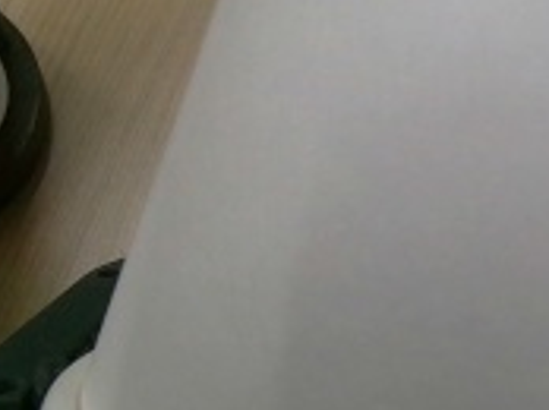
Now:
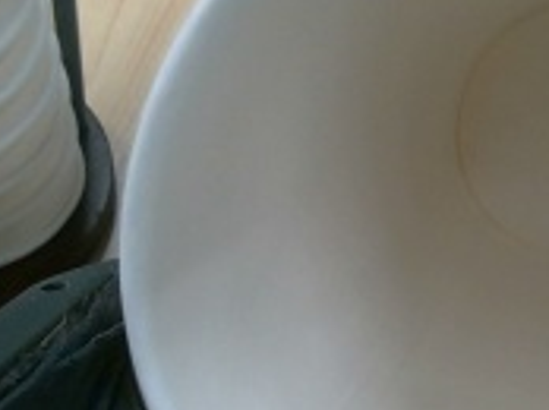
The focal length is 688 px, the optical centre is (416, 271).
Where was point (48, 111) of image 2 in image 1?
out of view
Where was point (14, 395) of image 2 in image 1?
on the gripper
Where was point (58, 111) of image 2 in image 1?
out of view
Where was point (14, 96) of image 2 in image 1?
out of view
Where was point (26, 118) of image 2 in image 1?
out of view
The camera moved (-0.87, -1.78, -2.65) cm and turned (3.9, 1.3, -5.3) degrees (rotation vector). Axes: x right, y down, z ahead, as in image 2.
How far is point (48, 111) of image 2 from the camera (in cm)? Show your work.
In image 1: out of view, so can't triangulate
Depth ≈ 18.4 cm
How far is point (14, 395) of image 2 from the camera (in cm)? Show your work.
In image 1: it moves with the camera, so can't triangulate
Depth ≈ 5.4 cm
